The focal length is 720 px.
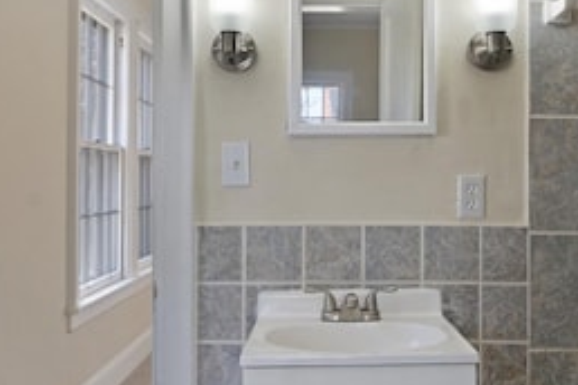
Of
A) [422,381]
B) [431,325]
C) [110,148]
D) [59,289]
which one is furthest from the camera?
[110,148]

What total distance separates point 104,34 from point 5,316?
2.03m

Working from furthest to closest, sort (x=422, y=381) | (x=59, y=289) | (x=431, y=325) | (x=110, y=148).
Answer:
(x=110, y=148) > (x=59, y=289) > (x=431, y=325) > (x=422, y=381)

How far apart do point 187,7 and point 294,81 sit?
13.7 inches

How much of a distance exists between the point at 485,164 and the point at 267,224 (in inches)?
24.8

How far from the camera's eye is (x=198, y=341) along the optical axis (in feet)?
6.46

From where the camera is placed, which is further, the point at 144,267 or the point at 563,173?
the point at 144,267

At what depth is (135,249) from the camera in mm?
4713

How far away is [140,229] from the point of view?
16.1 ft

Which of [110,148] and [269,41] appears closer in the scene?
[269,41]

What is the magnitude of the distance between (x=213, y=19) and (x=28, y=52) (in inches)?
55.1

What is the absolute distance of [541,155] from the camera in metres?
1.94

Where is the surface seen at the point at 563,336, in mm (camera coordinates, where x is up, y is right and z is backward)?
(-401, 764, -1942)

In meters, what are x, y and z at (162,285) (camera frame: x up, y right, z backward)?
(-0.25, -0.34, -1.95)

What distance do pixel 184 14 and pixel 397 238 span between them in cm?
84

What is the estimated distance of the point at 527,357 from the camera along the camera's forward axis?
1945 mm

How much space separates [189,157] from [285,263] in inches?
15.3

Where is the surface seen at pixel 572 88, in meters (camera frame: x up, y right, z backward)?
(0.29, 0.79, -1.94)

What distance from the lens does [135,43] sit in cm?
474

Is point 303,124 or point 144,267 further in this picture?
point 144,267

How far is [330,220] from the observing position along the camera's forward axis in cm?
199

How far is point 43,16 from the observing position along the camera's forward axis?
3.25 metres

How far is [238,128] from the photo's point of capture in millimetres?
2009
